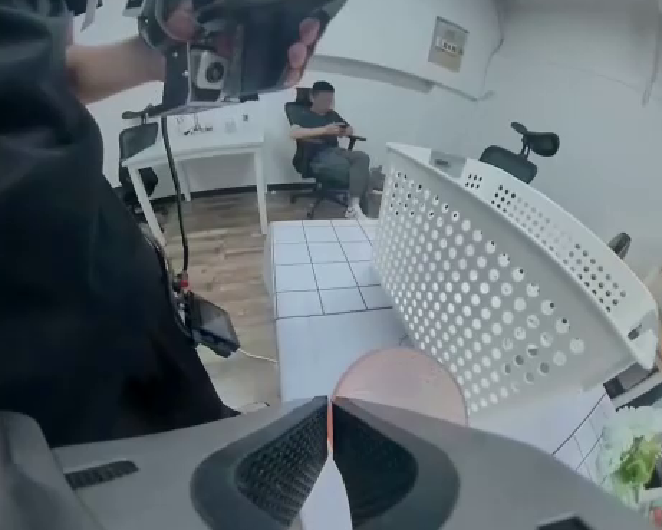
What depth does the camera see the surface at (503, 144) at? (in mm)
2036 millimetres or so.
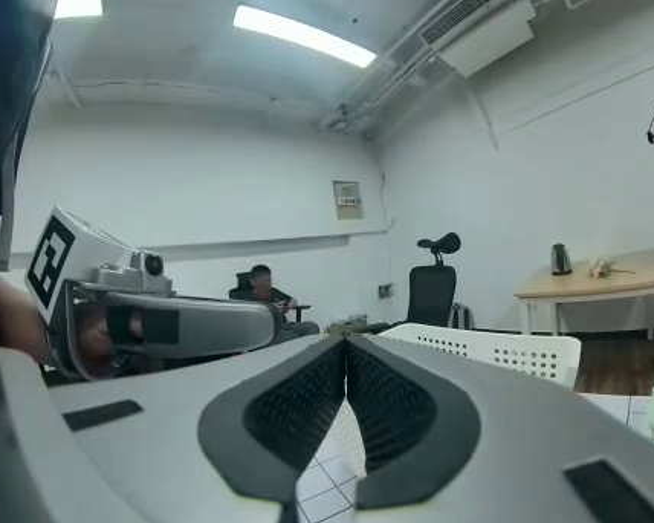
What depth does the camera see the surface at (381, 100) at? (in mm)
2471 millimetres or so.
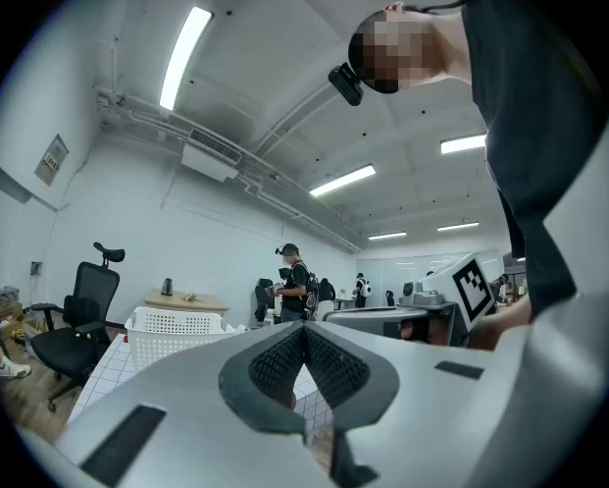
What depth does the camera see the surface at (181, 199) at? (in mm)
2136 millimetres or so.
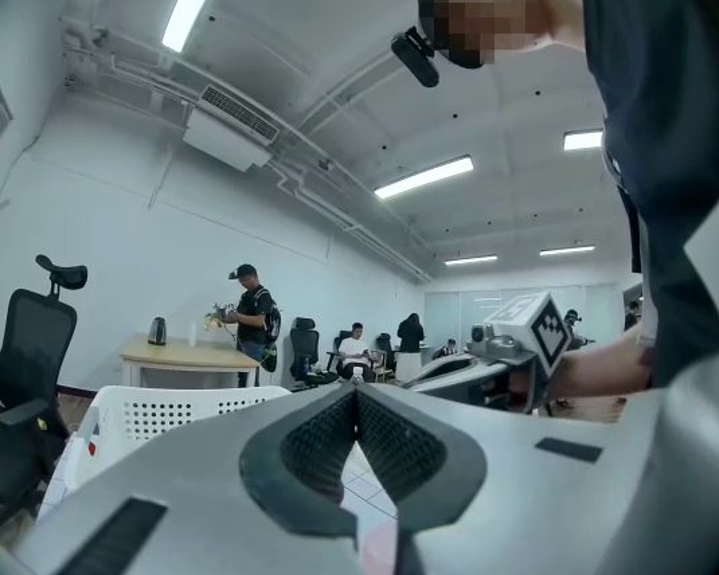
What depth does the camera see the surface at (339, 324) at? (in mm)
3592 millimetres or so.
